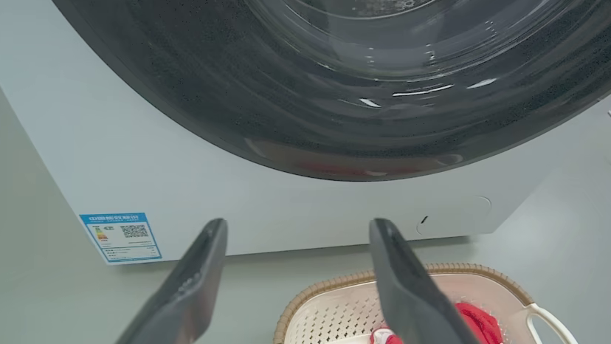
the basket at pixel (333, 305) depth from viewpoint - 16 in
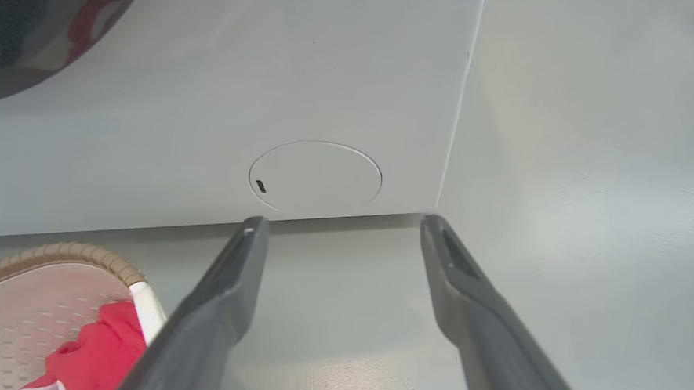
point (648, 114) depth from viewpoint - 19 in
